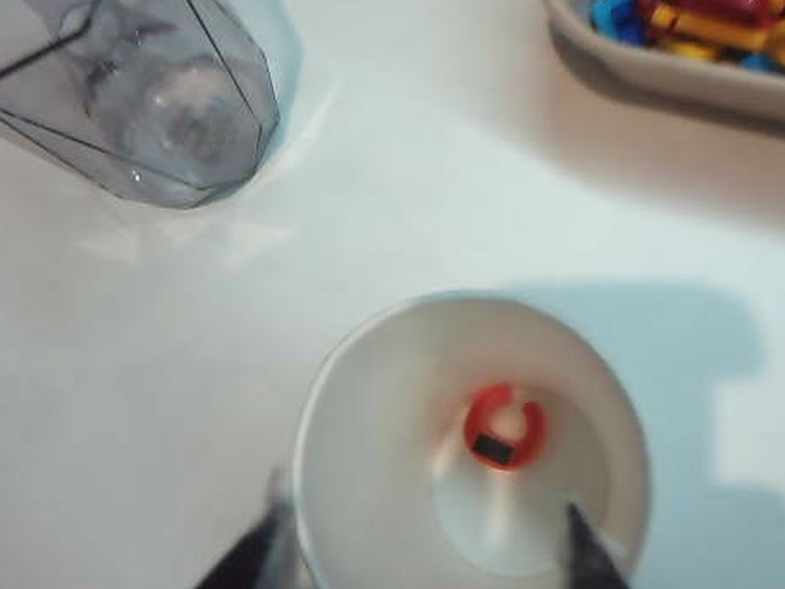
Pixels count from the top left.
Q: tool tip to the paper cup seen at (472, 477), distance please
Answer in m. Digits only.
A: 0.143
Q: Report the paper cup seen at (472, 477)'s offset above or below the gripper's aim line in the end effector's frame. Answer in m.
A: down by 0.108
